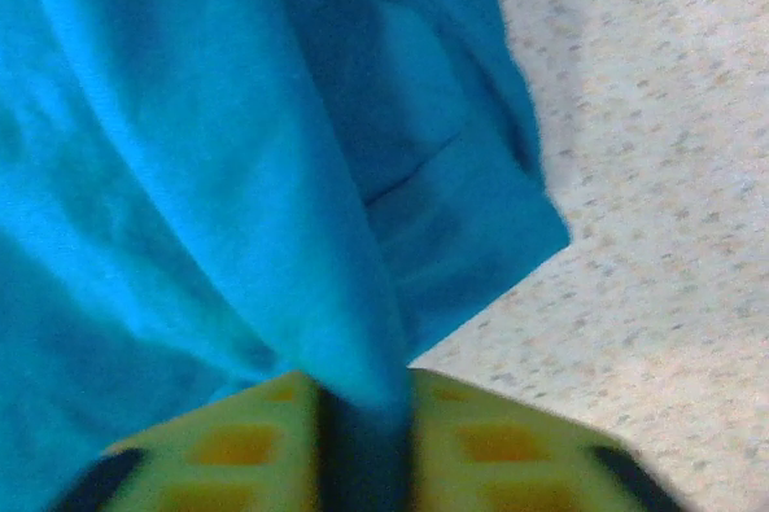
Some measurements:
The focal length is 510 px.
1. Which direction along the image's vertical axis must the gripper shift to point at the shirt at (134, 149)?
Up
2. How far is the shirt at (134, 149) beyond where the jaws currently end, along the gripper axis?
32 millimetres
3. My fingers vs the shirt at (134, 149): how far apart, left to right?
Left 48 millimetres
